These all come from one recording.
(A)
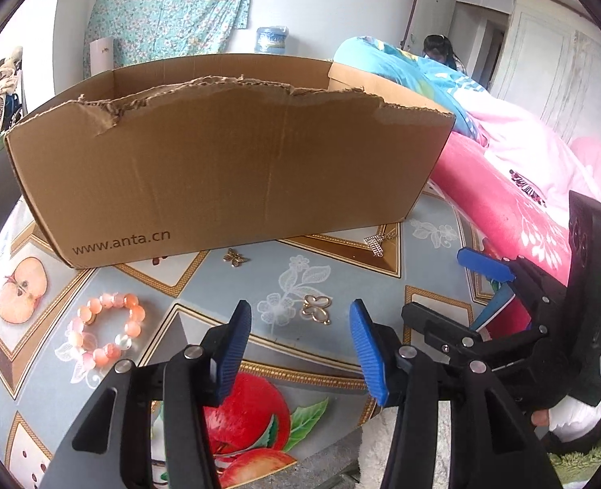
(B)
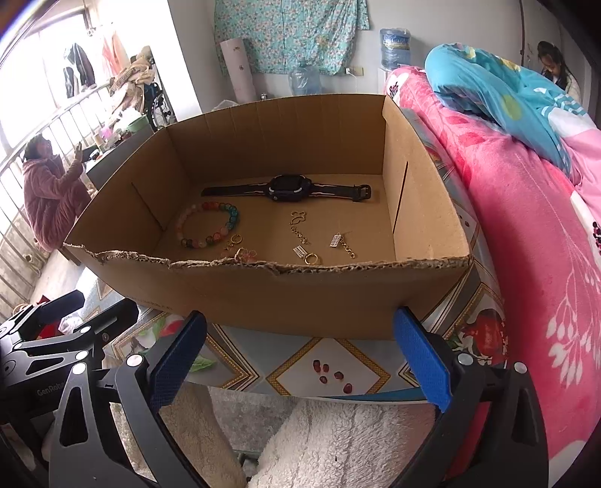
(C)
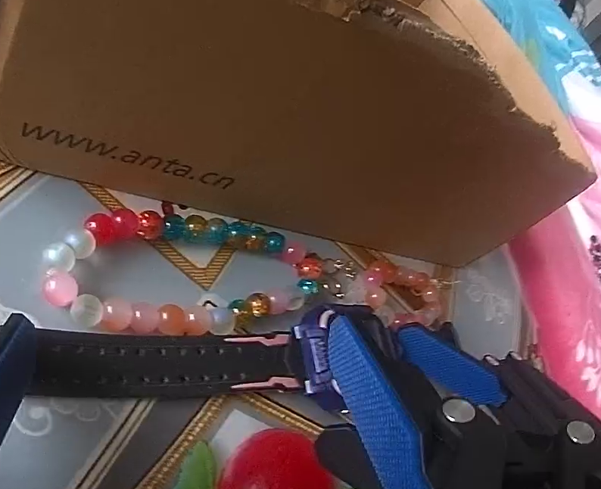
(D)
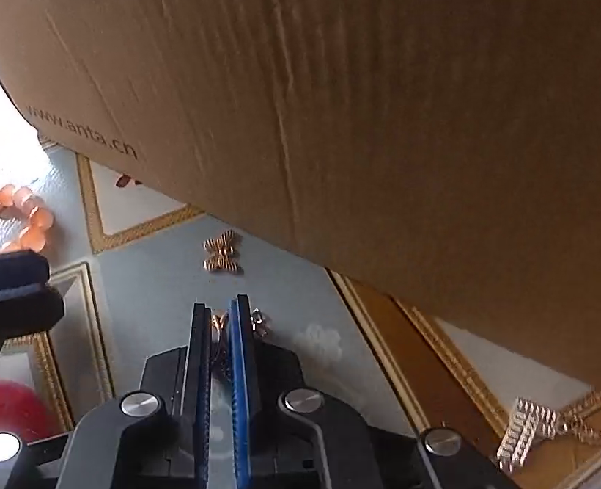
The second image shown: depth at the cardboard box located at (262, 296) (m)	0.114
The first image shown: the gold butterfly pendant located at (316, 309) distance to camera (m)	0.146
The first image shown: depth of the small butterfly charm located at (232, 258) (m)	0.162
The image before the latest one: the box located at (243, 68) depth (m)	0.118
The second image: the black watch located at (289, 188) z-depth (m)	0.268
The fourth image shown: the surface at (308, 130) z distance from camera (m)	0.089
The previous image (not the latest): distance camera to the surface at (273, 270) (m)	0.191
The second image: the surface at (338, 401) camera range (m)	0.140
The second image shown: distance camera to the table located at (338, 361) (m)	0.160
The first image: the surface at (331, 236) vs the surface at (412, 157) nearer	surface at (412, 157)
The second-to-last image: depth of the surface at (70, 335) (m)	0.120
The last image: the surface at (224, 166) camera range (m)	0.119
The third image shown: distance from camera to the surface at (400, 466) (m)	0.081
